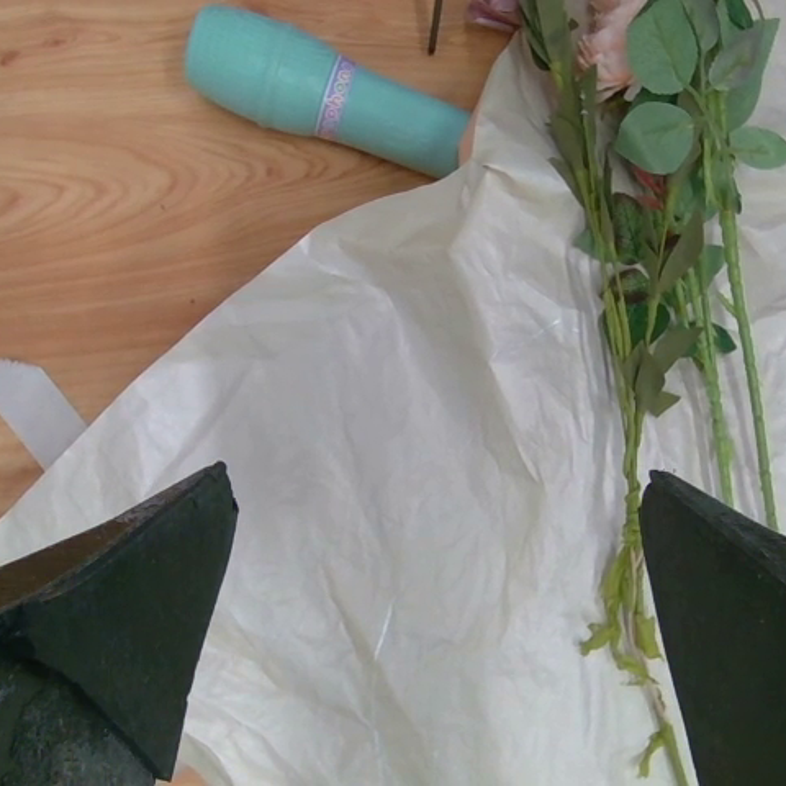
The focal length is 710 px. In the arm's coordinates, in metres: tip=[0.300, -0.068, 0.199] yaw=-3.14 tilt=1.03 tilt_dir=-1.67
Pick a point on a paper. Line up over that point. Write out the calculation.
Paper: pixel (385, 383)
Spot straight below the gripper: (374, 488)
Error right in the picture ≈ 0.002 m
Error up in the picture ≈ 0.042 m
Picture right, in the arm's axes = (cos(yaw), sin(yaw)) = (cos(-3.14), sin(-3.14)) = (-1.000, -0.002)
Picture up, in the arm's axes = (-sin(yaw), cos(yaw)) = (0.002, -1.000)
Move = error right * picture right + error up * picture up = 0.002 * (-1.000, -0.002) + 0.042 * (0.002, -1.000) = (-0.002, -0.042) m
Goal = tip + move = (0.300, -0.068) + (-0.002, -0.042) = (0.298, -0.110) m
Length of the move = sqrt((-0.002)^2 + (-0.042)^2) = 0.042 m
Lined up before moving (within 0.02 m)? 0.042 >= 0.02, so no
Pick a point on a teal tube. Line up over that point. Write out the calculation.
Teal tube: pixel (264, 69)
Spot straight below the gripper: (374, 488)
Error right in the picture ≈ -0.054 m
Error up in the picture ≈ 0.177 m
Picture right, in the arm's axes = (cos(yaw), sin(yaw)) = (cos(-3.14), sin(-3.14)) = (-1.000, -0.002)
Picture up, in the arm's axes = (-sin(yaw), cos(yaw)) = (0.002, -1.000)
Move = error right * picture right + error up * picture up = -0.054 * (-1.000, -0.002) + 0.177 * (0.002, -1.000) = (0.054, -0.177) m
Goal = tip + move = (0.300, -0.068) + (0.054, -0.177) = (0.354, -0.245) m
Length of the move = sqrt(0.054^2 + (-0.177)^2) = 0.185 m
Lined up before moving (within 0.02 m)? 0.185 >= 0.02, so no
